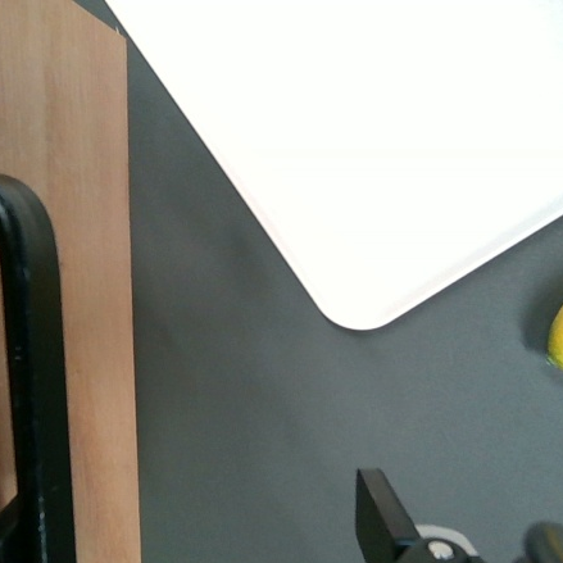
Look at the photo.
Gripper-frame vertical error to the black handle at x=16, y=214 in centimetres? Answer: up 7.9 centimetres
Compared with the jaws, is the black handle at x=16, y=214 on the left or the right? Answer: left
